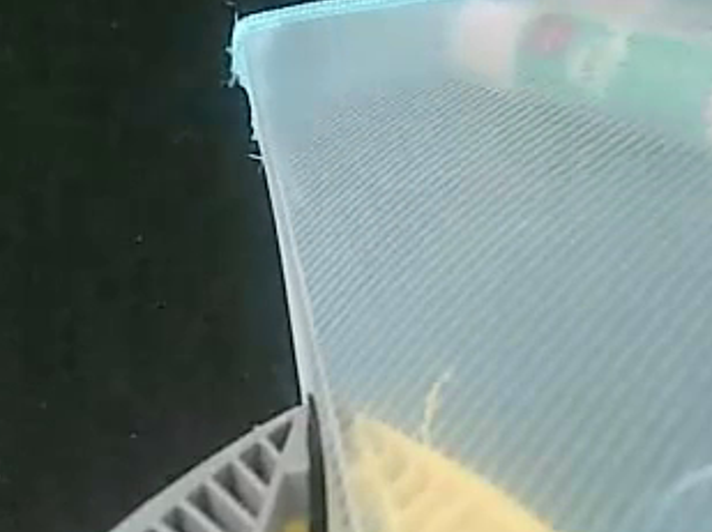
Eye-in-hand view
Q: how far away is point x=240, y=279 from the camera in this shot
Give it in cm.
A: about 24.0 cm
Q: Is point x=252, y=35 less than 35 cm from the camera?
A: yes
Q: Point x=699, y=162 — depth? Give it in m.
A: about 0.213 m
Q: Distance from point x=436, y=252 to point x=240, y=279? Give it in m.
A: about 0.056 m
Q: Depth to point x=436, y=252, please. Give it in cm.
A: about 20.2 cm
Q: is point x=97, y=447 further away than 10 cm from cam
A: yes
